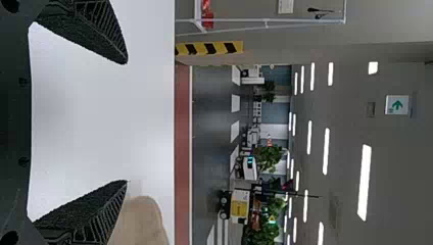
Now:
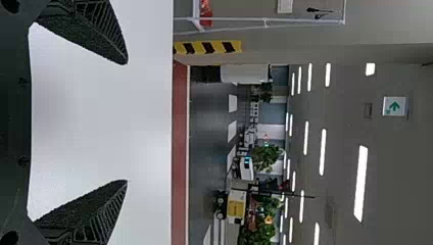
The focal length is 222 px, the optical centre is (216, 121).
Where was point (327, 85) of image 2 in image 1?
[330, 84]
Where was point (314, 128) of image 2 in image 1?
[317, 127]
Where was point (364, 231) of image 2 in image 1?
[367, 230]
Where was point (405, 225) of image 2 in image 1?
[410, 224]
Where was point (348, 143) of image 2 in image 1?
[352, 142]
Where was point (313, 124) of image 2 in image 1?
[316, 123]
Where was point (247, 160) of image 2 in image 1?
[250, 160]
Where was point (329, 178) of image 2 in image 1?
[332, 177]
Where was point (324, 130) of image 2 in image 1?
[327, 129]
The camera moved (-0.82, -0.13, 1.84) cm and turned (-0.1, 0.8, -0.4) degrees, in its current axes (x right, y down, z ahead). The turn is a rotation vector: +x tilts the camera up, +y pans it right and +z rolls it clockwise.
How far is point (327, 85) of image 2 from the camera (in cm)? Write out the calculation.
Match in image 1: (330, 84)
Lens distortion: small
Without the rotation = (330, 84) rotated by (0.1, -0.8, 0.4) degrees = (326, 85)
Parallax in x = 326 - 327 = -1 px, too small to triangulate
Depth ~ 599.9 cm
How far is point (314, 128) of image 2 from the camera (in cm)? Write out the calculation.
Match in image 1: (317, 127)
Lens distortion: small
Without the rotation = (317, 127) rotated by (0.1, -0.8, 0.4) degrees = (313, 127)
Parallax in x = 313 - 314 = -1 px, too small to triangulate
Depth ~ 727.9 cm
